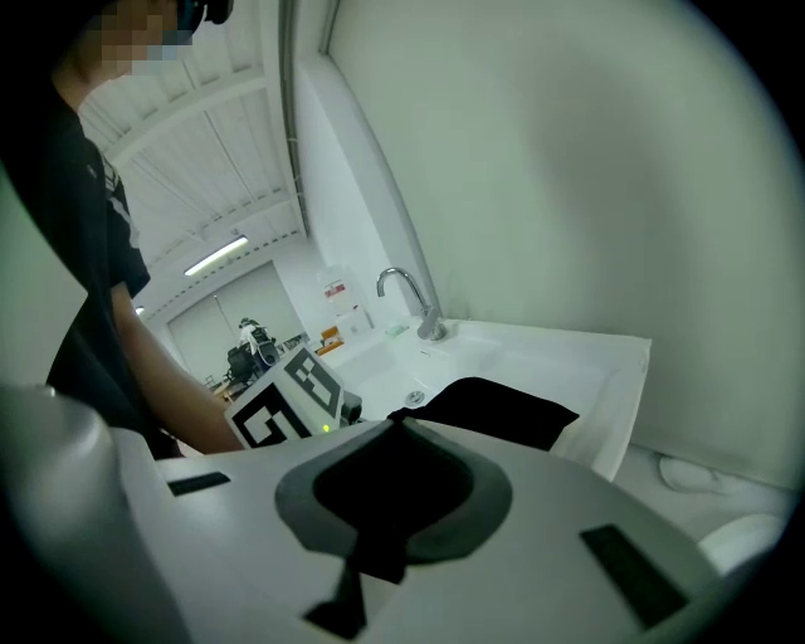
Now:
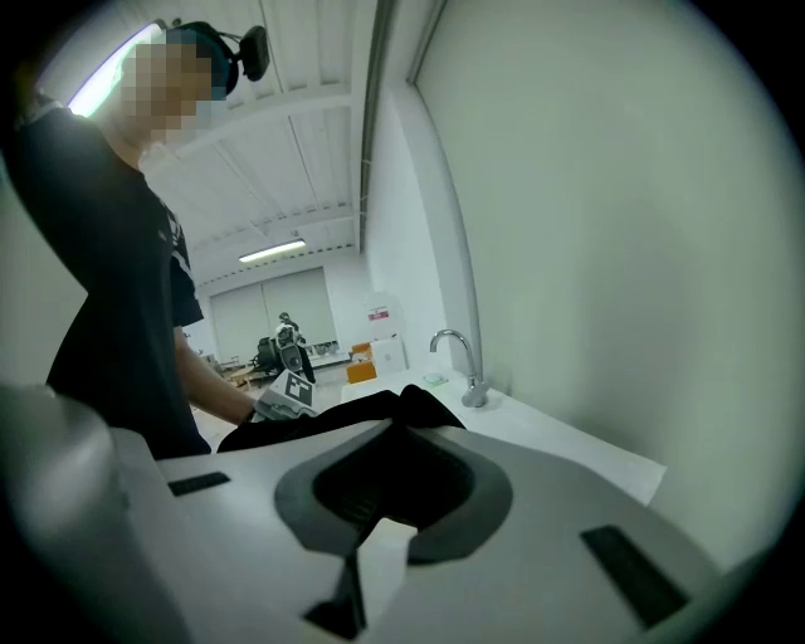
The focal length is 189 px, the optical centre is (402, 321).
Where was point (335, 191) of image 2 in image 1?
[266, 178]
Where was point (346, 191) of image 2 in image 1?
[278, 175]
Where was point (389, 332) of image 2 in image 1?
[350, 305]
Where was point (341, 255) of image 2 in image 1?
[288, 244]
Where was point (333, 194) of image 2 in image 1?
[265, 181]
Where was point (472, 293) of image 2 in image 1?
[413, 236]
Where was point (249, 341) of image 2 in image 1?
[218, 357]
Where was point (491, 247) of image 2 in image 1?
[419, 184]
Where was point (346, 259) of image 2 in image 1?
[294, 247]
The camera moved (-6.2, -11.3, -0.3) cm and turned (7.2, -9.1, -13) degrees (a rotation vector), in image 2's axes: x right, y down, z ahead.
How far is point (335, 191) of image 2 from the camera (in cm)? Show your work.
In image 1: (266, 178)
Lens distortion: too large to triangulate
Depth by eye ≈ 220.6 cm
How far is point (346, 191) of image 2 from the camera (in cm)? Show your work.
In image 1: (278, 175)
Lens distortion: too large to triangulate
Depth by eye ≈ 226.8 cm
